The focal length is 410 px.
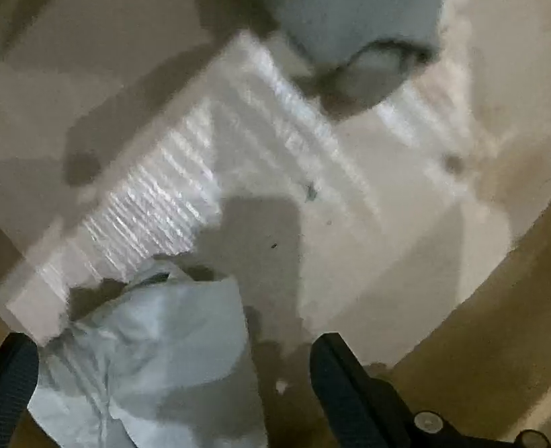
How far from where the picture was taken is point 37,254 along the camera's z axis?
16.1 centimetres

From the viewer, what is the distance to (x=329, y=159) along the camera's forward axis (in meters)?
0.159

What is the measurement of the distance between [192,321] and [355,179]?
82 mm

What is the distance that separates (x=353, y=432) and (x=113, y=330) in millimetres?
80

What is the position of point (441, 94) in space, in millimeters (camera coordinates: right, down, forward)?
(71, -51, 155)

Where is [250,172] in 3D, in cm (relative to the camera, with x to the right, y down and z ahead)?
(-0.9, -2.0, 15.9)

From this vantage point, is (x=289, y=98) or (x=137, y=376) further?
(x=289, y=98)

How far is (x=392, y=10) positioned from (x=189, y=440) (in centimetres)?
14.1

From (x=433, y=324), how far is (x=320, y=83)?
0.108m

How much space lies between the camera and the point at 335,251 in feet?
0.533

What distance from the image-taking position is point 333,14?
11.0 centimetres

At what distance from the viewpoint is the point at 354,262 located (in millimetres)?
163

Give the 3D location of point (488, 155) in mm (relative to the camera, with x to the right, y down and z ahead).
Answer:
(92, -28, 158)

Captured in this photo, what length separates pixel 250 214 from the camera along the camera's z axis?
0.161 m

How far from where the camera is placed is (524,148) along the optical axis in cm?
15.7

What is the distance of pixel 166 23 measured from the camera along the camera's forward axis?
151mm

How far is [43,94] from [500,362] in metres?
0.210

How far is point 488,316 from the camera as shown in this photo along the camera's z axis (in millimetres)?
147

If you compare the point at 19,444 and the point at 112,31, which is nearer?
the point at 19,444

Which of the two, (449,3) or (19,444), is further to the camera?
(449,3)

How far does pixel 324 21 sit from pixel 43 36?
12.4cm
